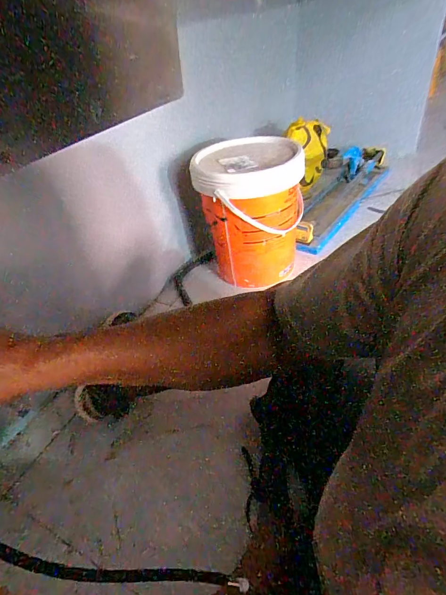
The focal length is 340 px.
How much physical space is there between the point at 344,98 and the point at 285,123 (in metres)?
0.23

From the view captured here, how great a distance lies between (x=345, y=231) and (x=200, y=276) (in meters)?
0.56

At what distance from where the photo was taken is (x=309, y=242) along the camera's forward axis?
116.1cm

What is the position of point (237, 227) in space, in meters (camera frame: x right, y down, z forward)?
(0.039, -0.185, 0.916)

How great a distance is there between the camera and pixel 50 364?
1.000 feet

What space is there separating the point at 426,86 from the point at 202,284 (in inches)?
51.59

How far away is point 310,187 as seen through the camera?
1.40 m

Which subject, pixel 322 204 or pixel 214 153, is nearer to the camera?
pixel 214 153

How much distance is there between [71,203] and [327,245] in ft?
2.72

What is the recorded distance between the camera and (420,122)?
1612 millimetres

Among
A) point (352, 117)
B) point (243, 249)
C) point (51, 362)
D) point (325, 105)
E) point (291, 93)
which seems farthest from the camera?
point (352, 117)

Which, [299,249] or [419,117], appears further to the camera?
[419,117]

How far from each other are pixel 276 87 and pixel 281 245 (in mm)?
528

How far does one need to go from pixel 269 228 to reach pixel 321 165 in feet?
2.06

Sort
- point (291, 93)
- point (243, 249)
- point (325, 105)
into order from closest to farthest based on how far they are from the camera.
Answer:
point (243, 249) < point (291, 93) < point (325, 105)

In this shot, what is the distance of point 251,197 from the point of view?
862 mm

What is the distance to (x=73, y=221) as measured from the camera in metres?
1.01

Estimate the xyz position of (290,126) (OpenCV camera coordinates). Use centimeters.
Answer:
(26.0, -65.9, 132.6)

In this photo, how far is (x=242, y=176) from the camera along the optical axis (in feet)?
2.71

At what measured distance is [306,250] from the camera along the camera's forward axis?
1.17 m

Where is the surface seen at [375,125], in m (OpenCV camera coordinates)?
(0.653, -0.738, 1.478)

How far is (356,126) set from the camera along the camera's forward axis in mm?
1450

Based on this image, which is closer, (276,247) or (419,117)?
(276,247)
